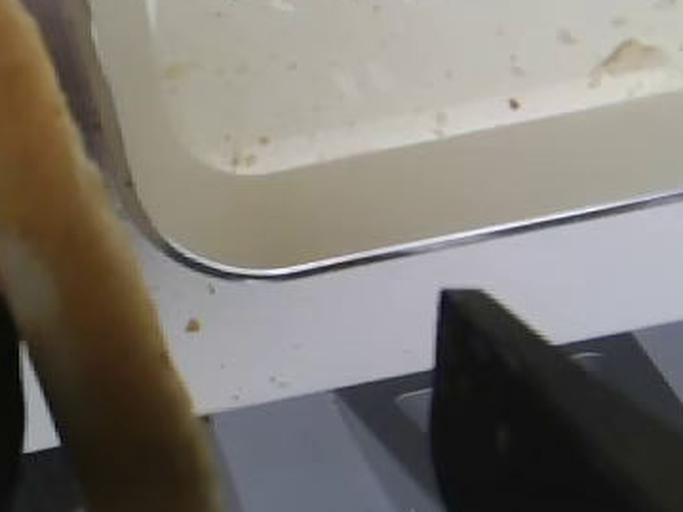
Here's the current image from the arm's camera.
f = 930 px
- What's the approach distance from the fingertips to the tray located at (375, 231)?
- 2.6 inches
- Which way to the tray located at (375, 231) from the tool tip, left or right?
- Right
